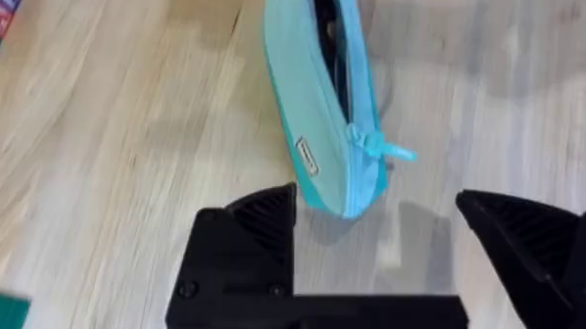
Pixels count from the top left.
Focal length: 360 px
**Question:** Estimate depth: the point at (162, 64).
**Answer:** Around 36.3 cm

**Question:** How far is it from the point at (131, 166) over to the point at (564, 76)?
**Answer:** Around 42.9 cm

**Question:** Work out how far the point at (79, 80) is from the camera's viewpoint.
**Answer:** Around 36.2 cm

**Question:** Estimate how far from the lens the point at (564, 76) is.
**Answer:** Around 34.9 cm

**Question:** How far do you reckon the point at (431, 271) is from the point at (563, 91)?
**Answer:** Around 22.1 cm

